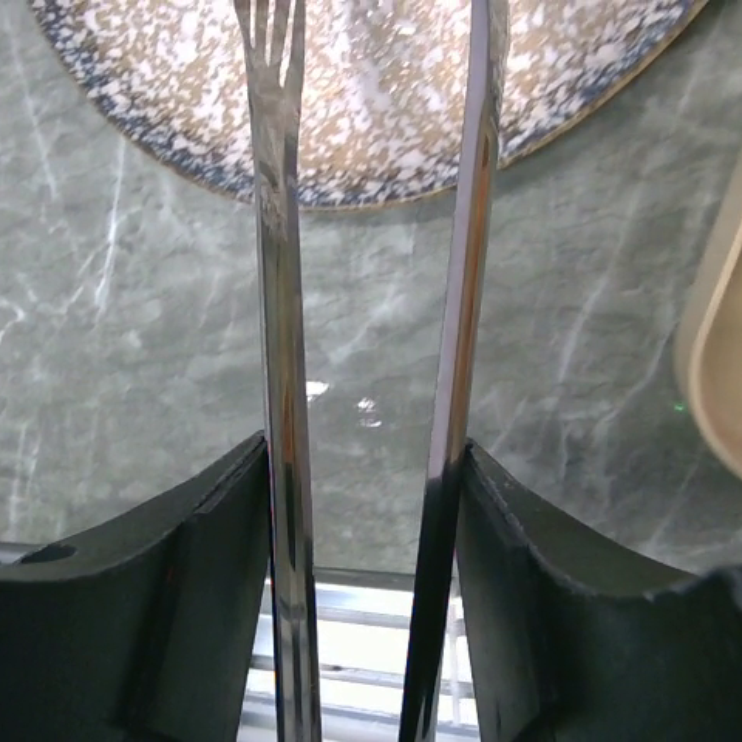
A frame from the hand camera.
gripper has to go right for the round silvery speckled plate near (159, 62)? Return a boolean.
false
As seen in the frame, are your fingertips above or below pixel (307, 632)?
above
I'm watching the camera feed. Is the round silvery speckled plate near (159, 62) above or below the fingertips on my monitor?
above
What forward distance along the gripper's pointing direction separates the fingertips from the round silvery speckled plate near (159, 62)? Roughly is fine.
0.16 m
